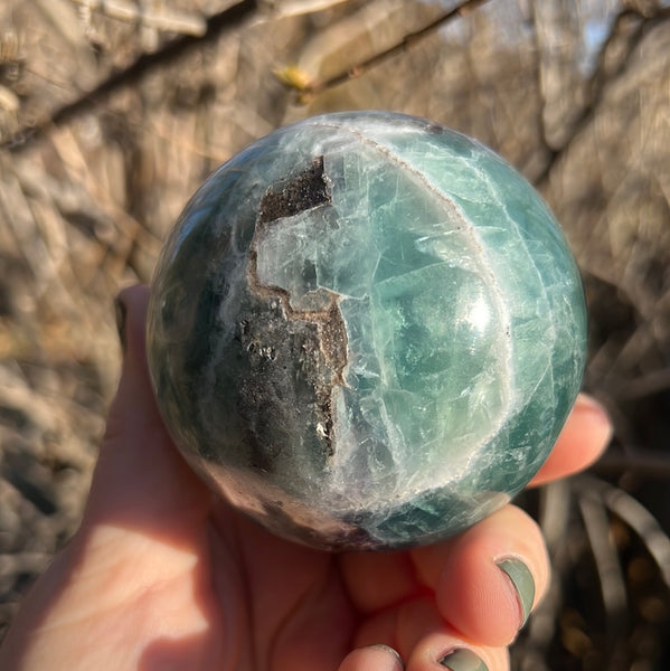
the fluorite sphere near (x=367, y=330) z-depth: 162 millimetres
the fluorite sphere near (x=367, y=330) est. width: 64 millimetres
